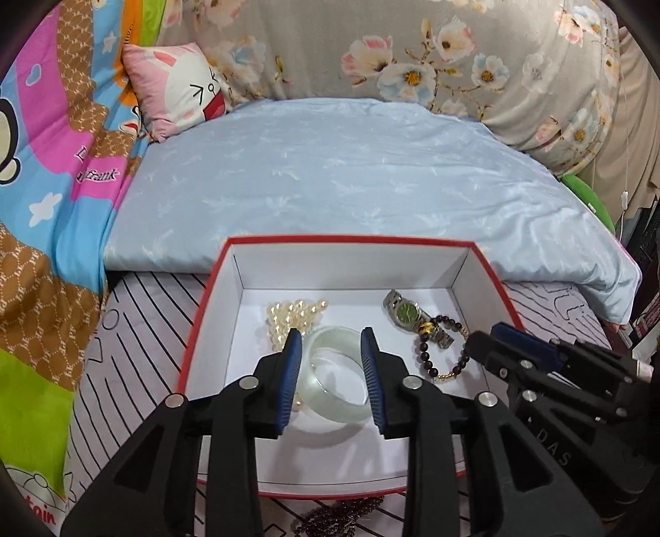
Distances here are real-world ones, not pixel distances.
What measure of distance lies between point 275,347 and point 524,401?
17.2 cm

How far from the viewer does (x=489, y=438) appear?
47mm

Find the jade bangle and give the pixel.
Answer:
(330, 407)

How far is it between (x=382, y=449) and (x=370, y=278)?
152mm

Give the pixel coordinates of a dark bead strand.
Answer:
(342, 516)

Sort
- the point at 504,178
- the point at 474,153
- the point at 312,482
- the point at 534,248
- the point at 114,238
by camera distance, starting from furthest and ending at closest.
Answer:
the point at 474,153 → the point at 504,178 → the point at 534,248 → the point at 114,238 → the point at 312,482

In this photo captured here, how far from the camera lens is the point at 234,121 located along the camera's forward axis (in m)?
0.604

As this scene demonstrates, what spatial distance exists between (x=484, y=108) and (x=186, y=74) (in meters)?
1.075

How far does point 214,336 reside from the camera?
6.55 inches

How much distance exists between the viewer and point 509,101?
0.656 metres

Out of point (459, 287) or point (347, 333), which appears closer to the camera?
point (347, 333)

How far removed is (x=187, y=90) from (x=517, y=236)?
85.1cm

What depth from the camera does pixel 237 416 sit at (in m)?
0.060

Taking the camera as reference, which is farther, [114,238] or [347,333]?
[114,238]

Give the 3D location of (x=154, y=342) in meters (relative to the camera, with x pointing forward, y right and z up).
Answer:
(0.189, -0.164, -0.069)

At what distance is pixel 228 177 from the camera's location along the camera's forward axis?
338 mm

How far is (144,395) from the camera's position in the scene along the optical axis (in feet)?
0.493

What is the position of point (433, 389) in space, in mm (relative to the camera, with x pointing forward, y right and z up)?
(71, 33, -39)

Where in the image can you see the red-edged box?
(484, 266)

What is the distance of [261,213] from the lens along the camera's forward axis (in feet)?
0.902
